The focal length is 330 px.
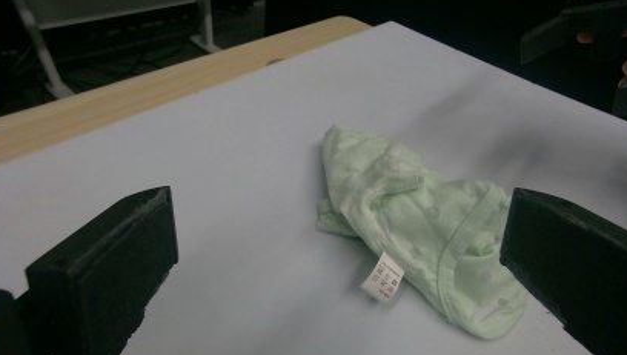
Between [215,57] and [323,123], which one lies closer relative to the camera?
[323,123]

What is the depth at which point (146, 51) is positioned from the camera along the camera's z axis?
173.3cm

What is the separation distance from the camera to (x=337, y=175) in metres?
0.255

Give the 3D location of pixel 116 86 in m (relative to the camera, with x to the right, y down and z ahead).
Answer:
(-0.226, -0.104, 0.377)

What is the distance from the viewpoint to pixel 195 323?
7.68 inches

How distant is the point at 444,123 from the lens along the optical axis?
0.381 metres

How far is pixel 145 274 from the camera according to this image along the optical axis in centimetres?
7.2

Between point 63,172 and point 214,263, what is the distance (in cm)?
14.7

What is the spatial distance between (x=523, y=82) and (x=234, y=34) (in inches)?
72.15

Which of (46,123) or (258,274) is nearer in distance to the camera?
(258,274)

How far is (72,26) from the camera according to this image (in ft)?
5.287

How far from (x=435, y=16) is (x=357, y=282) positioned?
86.3 cm

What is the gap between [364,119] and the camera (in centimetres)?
36.5

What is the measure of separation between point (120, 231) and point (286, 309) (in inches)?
6.41

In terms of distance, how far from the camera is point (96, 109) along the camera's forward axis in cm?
34.3

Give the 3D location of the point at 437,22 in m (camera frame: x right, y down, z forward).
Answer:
(0.324, -0.407, 0.874)

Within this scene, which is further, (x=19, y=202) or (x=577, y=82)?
(x=577, y=82)

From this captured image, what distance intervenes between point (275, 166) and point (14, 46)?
1.609m

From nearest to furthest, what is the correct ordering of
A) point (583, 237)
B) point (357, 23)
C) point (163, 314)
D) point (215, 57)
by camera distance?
point (583, 237), point (163, 314), point (215, 57), point (357, 23)

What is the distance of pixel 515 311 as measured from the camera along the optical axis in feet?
0.758

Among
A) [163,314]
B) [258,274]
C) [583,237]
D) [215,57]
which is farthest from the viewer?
[215,57]

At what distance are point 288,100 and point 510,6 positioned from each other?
63.7 centimetres

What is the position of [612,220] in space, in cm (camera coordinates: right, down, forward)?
(27.5, 4.0, 30.9)
